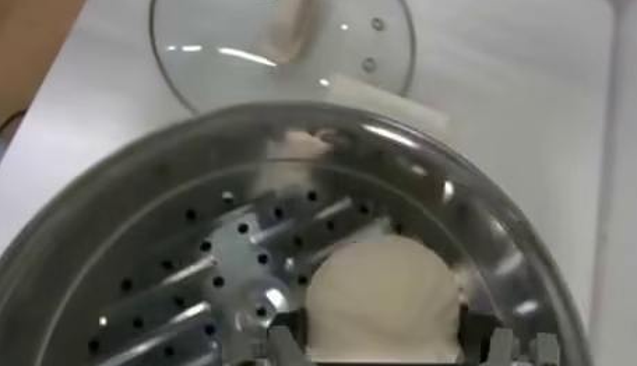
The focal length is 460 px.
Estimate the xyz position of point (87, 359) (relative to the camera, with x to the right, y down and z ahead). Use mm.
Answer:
(-127, 97, 257)

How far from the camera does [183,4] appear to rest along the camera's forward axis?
0.508 meters

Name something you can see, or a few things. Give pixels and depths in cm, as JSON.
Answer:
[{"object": "baozi", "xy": [379, 299], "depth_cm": 21.1}]

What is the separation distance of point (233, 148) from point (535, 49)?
17.99 inches

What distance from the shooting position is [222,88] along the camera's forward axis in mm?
482

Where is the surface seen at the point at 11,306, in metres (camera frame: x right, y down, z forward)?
(-0.137, 0.056, 0.214)

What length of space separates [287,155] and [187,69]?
0.806ft

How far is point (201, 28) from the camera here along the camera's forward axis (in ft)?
1.645

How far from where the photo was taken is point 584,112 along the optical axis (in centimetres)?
54.1

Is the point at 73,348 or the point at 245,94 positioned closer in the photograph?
the point at 73,348

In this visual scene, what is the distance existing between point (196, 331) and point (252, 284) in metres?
0.041

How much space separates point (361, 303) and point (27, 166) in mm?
367

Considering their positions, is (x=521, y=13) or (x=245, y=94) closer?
(x=245, y=94)

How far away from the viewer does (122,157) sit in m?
0.223

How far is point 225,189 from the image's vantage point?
0.297 metres

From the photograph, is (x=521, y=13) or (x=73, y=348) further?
(x=521, y=13)

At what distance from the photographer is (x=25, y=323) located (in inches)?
9.00

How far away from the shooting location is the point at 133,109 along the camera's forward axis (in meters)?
0.467
